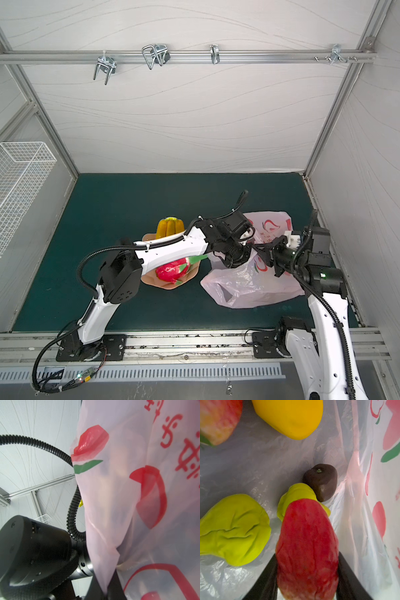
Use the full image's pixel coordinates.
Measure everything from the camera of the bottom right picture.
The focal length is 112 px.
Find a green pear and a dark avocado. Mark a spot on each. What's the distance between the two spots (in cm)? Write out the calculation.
Green pear: at (225, 528), depth ≈ 9.7 cm
Dark avocado: at (321, 481), depth ≈ 16.7 cm
Gap in the image plane ≈ 10.6 cm
Depth gap = 16.7 − 9.7 = 7.0 cm
Total distance = √(gap in the image plane² + depth gap²) = √(10.6² + 7.0²) = 12.7 cm
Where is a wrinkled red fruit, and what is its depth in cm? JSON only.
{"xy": [307, 534], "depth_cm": 7.7}
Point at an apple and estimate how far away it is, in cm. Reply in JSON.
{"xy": [216, 420], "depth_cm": 7.7}
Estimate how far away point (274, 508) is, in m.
0.179
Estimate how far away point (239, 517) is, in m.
0.103
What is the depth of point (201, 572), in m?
0.139
